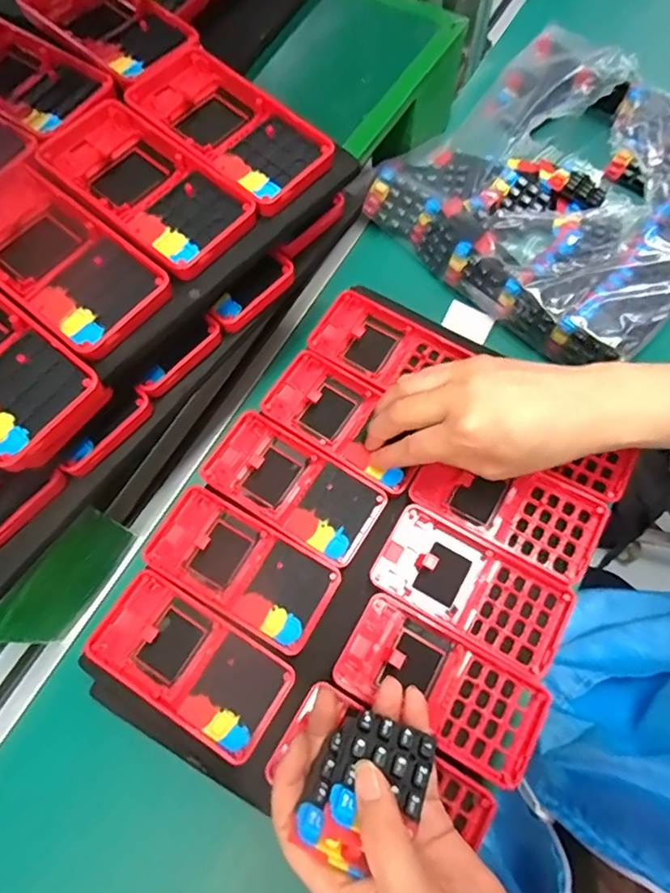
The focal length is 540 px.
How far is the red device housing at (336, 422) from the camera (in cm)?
39.6
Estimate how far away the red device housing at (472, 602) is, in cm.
35.1
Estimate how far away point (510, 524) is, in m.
0.36
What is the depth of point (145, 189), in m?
0.30
